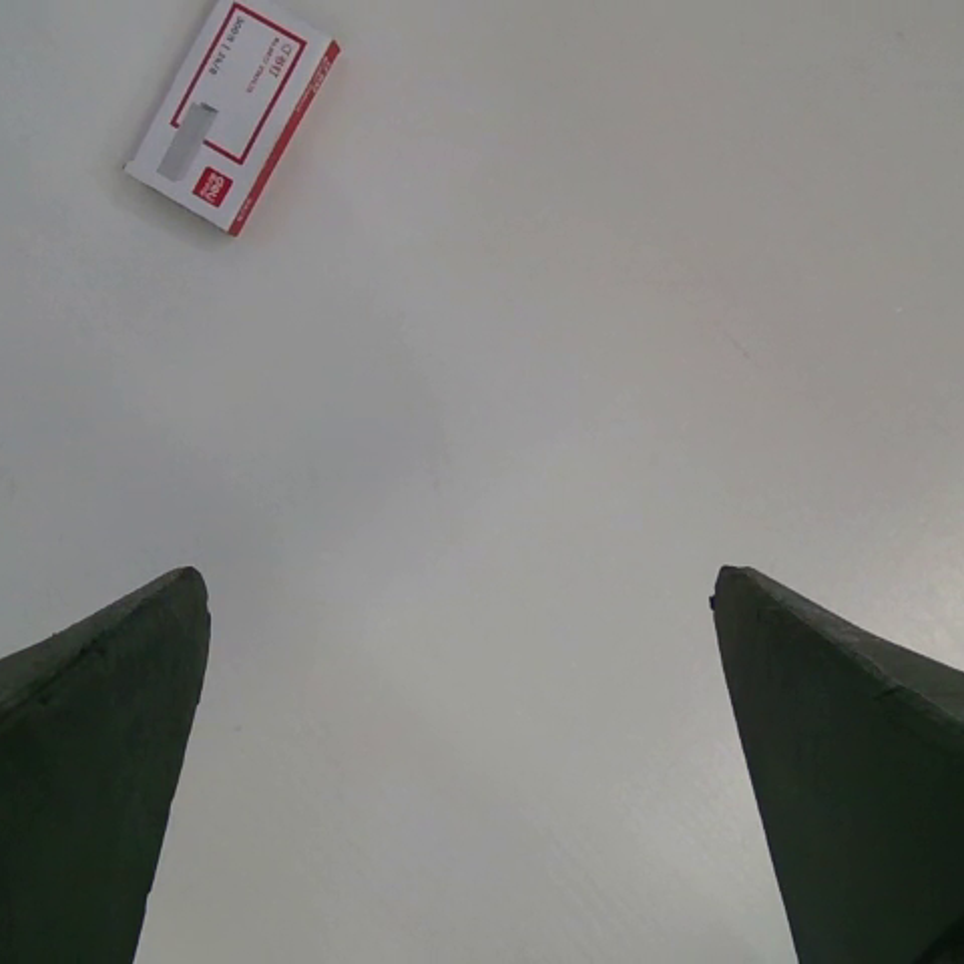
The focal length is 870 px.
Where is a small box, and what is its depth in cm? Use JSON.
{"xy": [256, 69], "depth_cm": 26.8}
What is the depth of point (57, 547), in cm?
29.1
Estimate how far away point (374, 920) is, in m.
0.285
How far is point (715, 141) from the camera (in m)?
0.266
